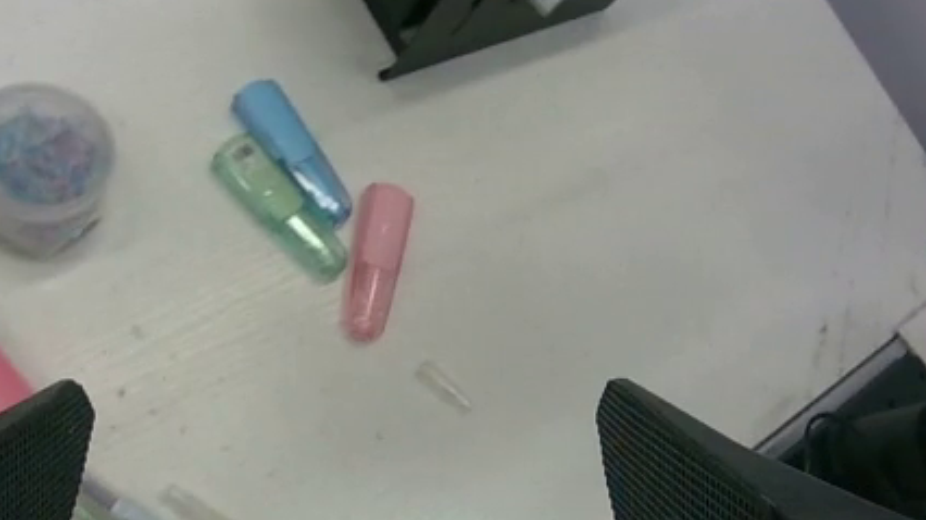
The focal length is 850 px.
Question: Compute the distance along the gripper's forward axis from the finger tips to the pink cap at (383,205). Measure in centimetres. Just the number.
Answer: 25.1

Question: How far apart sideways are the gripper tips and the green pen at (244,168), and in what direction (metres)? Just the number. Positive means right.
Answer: -0.057

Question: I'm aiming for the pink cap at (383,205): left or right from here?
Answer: right

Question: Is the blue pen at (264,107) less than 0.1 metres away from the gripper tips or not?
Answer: Nope.

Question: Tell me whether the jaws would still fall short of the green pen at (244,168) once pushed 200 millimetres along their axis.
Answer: Yep.

